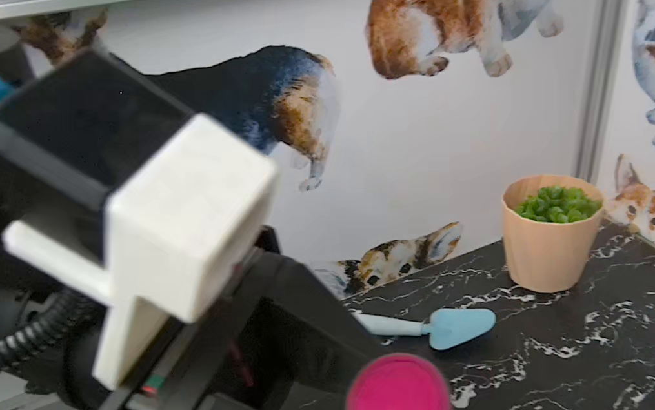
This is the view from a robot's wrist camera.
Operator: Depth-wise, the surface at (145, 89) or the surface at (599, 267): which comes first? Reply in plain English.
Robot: The surface at (145, 89), I think.
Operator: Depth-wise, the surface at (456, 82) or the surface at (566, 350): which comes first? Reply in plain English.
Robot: The surface at (566, 350), I think.
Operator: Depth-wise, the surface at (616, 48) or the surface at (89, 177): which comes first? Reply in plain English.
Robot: The surface at (89, 177), I think.
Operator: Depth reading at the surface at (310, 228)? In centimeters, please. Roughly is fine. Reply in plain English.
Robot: It's about 65 centimeters away.
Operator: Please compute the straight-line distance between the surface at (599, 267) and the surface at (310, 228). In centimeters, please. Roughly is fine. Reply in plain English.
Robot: Best guess: 43 centimeters.
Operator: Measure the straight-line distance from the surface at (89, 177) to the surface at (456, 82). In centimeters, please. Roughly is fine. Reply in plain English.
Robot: 60 centimeters
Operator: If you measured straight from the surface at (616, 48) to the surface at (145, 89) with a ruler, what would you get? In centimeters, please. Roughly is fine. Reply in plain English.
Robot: That's roughly 75 centimeters.
